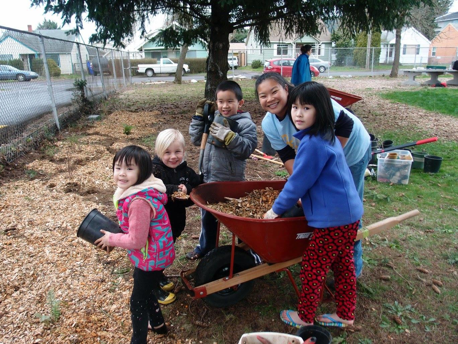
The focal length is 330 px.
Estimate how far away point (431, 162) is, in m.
5.17
